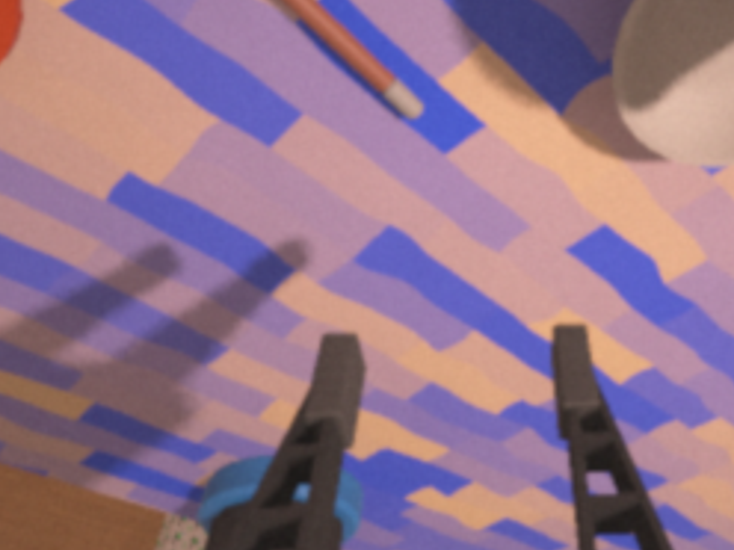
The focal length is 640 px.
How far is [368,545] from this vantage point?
0.468 metres

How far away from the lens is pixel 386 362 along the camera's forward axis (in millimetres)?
316

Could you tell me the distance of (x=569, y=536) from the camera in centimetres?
44.6

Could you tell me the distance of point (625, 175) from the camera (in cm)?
22.1

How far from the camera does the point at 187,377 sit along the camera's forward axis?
33.6 centimetres

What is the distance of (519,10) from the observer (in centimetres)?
18.3

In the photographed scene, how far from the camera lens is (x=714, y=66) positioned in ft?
0.594

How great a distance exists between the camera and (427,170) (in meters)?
0.231

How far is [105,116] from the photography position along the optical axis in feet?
0.759
